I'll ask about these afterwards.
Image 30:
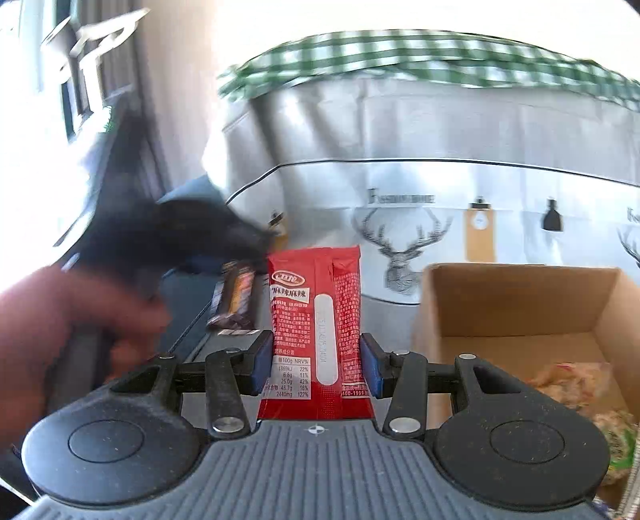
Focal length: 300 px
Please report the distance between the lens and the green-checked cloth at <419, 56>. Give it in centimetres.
About 45.7 centimeters.
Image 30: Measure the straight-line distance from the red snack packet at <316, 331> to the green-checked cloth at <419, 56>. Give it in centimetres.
Around 59.5 centimeters, point to point.
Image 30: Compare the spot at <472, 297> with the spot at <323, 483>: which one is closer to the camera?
Pretty sure it's the spot at <323, 483>.
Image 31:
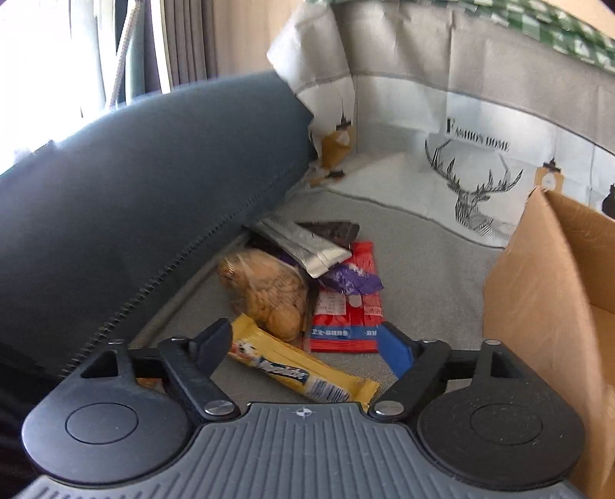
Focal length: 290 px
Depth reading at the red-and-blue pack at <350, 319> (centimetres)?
23.3 centimeters, roughly.
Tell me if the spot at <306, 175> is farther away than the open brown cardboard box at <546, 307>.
yes
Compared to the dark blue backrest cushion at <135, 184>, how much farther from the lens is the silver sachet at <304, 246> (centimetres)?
6.1 centimeters more distance.
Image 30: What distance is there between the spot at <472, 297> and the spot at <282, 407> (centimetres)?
26.0 centimeters or so.
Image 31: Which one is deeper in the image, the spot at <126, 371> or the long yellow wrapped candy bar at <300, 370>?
The long yellow wrapped candy bar at <300, 370> is further away.
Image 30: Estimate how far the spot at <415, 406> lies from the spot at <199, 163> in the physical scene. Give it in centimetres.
Close to 97.1 centimeters.
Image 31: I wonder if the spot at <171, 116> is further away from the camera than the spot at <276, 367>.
yes
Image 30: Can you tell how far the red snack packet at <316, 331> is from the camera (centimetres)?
I'd say 12.2 centimeters.
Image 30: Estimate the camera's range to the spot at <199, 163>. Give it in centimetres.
Somewhere near 86.8 centimeters.
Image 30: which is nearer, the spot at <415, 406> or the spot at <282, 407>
The spot at <415, 406> is in front.
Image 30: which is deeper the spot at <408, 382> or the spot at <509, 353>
The spot at <509, 353> is deeper.
